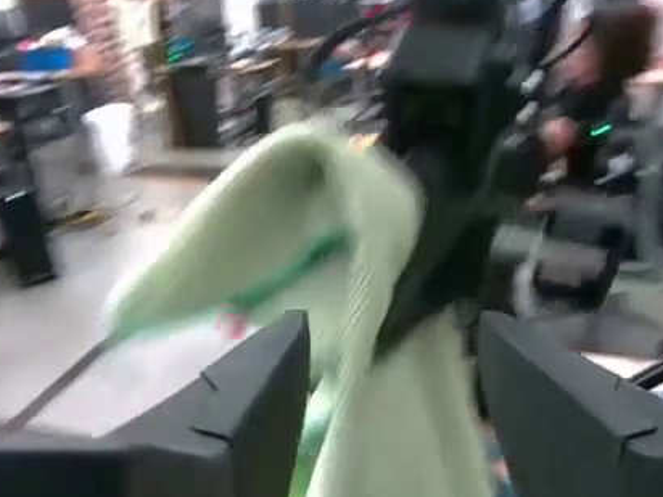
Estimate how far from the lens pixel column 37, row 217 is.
3.12 m

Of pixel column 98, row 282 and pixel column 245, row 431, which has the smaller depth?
Pixel column 245, row 431

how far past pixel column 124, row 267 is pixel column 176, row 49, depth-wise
2.09 m

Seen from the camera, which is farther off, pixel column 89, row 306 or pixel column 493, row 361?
Pixel column 89, row 306

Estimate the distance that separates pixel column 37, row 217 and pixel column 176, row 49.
3.00 m

